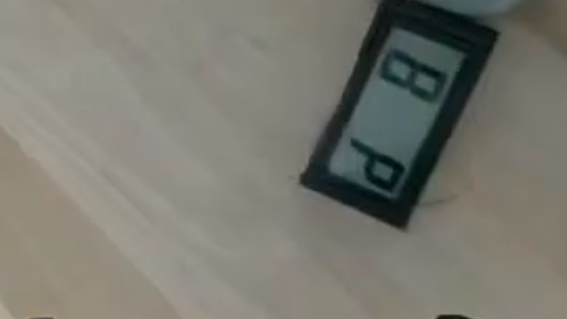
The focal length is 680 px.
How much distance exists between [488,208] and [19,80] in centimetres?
16.3

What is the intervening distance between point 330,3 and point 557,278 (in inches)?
4.19

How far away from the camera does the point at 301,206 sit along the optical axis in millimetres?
220

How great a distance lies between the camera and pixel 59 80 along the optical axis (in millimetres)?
236

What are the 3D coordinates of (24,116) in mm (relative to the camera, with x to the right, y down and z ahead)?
(-94, -16, 237)

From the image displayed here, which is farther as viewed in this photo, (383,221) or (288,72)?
(288,72)

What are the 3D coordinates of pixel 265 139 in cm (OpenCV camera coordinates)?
(-0.7, -0.6, 22.3)

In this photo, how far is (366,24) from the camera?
22.1 centimetres

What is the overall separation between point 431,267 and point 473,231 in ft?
0.053

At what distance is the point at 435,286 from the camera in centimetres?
21.2

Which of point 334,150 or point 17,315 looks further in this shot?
point 17,315

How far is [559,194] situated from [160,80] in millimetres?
127

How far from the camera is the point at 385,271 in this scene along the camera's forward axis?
0.705ft

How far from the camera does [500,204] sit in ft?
0.693

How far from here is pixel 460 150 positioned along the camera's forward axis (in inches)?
8.43

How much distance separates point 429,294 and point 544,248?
0.035 m

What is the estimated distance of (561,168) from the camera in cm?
20.9

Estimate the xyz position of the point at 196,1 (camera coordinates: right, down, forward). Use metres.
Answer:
(-0.030, -0.052, 0.229)

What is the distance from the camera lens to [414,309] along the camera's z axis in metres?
0.213
